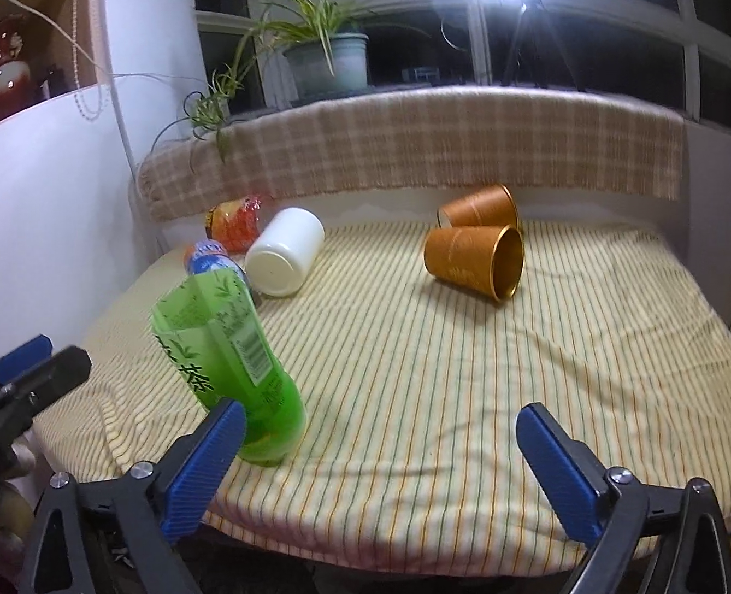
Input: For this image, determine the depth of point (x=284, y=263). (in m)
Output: ~0.350 m
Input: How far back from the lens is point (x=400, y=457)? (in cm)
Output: ~20.7 cm
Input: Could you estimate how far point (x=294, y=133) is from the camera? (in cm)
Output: ~43.1 cm
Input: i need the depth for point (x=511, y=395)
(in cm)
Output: ~22.9 cm
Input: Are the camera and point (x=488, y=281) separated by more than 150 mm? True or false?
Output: True
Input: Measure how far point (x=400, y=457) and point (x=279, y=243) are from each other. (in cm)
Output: ~24.4 cm
